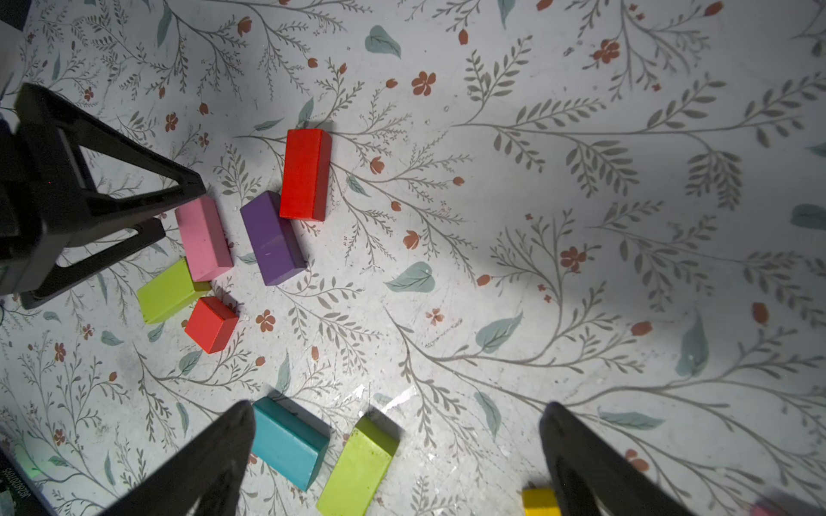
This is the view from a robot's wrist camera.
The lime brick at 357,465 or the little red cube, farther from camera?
The little red cube.
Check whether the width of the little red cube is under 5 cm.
Yes.
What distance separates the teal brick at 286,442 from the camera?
19.8 cm.
